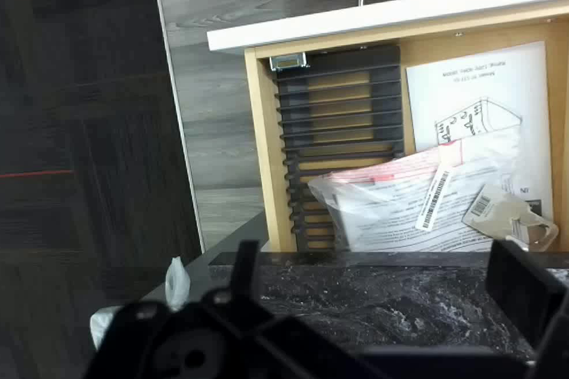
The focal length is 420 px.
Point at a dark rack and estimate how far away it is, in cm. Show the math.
Pixel: (382, 108)
Opposite edges: (285, 154), (403, 140)
Apparent size = √((403 - 285)² + (154 - 140)²) = 119 px
Real size ≈ 15.0 cm
Depth = focal length · real size / apparent size = 420 · 15.0 / 119 = 52.9 cm
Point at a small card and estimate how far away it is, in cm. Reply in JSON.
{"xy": [482, 215], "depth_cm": 51.3}
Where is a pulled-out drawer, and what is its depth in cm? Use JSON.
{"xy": [269, 149], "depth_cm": 49.7}
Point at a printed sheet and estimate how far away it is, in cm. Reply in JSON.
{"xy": [498, 87], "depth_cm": 47.8}
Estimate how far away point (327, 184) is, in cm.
51.4
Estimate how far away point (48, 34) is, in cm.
148.3
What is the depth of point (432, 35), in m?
0.457
